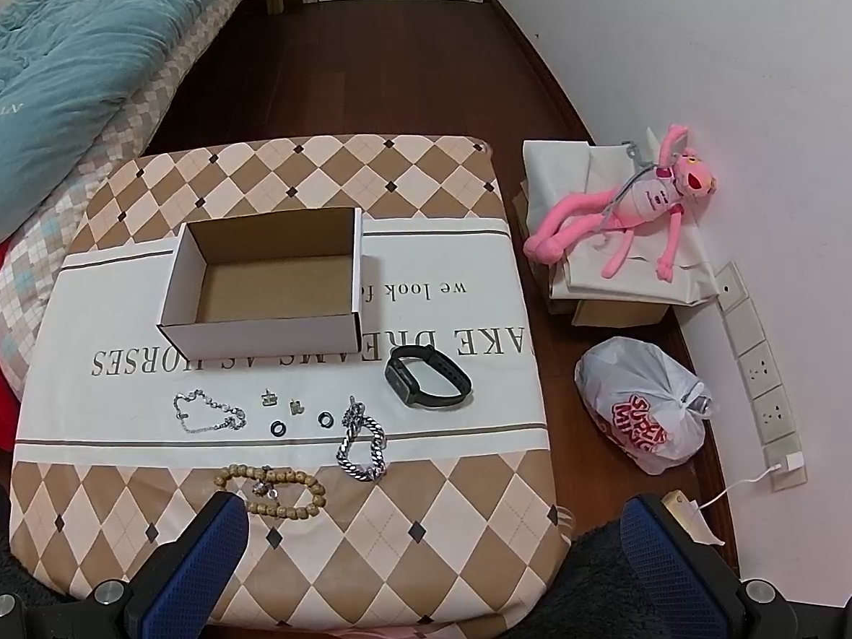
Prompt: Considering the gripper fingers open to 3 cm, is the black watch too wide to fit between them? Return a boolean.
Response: true

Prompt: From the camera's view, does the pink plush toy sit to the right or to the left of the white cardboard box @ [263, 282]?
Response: right

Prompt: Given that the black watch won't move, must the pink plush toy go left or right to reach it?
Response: left

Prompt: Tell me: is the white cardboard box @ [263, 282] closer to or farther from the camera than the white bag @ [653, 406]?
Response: closer

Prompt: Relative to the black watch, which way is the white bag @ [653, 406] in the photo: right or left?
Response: right

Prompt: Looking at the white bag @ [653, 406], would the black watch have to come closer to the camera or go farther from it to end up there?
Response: farther

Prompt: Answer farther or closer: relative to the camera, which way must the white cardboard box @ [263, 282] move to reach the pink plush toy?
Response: farther

